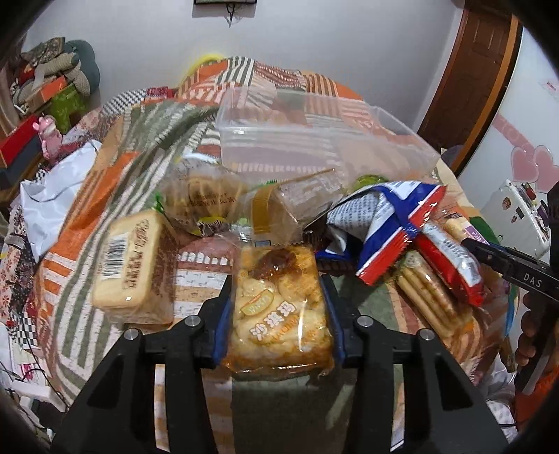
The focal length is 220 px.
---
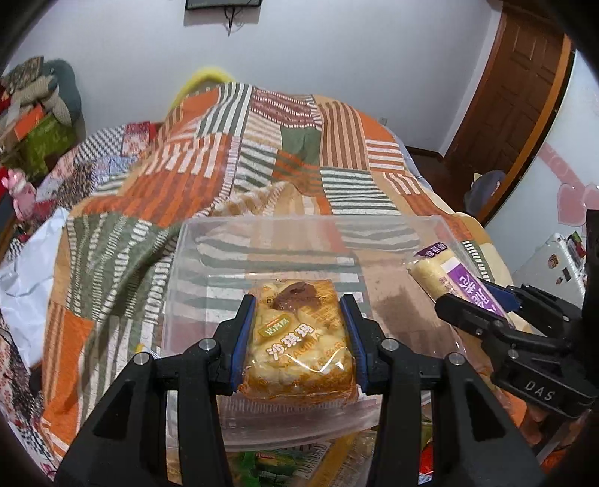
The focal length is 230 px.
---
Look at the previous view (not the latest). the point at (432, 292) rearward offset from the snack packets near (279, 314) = 34 millimetres.
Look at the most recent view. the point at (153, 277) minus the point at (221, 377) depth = 128 millimetres.
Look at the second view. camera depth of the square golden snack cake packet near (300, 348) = 83 millimetres.
